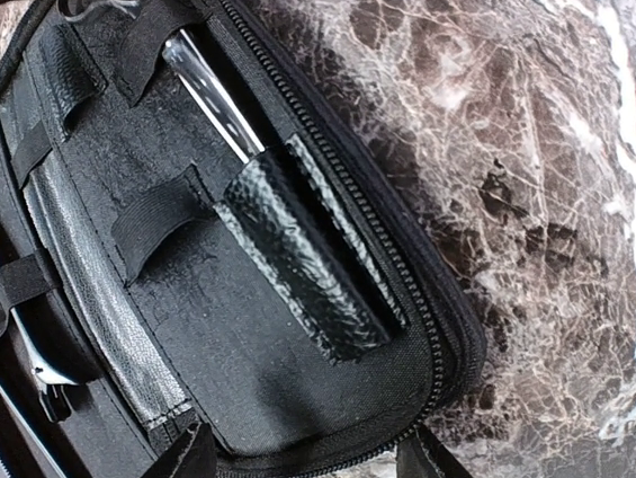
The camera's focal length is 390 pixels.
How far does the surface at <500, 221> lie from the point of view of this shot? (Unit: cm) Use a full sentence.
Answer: The camera sees the surface at <500, 221> at a depth of 8.6cm.
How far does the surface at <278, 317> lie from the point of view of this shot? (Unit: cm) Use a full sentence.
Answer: The camera sees the surface at <278, 317> at a depth of 10.3cm.
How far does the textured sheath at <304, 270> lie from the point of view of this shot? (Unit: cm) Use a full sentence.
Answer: The camera sees the textured sheath at <304, 270> at a depth of 9.3cm.
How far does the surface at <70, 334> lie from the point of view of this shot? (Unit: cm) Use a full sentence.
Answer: The camera sees the surface at <70, 334> at a depth of 12.7cm.
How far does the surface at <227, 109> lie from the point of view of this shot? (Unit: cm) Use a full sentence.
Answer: The camera sees the surface at <227, 109> at a depth of 9.6cm.
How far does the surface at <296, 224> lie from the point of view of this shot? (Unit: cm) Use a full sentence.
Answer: The camera sees the surface at <296, 224> at a depth of 9.1cm.
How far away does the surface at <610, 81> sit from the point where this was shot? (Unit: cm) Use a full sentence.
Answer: The distance from the camera to the surface at <610, 81> is 7.1cm.
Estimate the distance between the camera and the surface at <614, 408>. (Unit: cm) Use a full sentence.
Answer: The range from the camera to the surface at <614, 408> is 7.8cm.
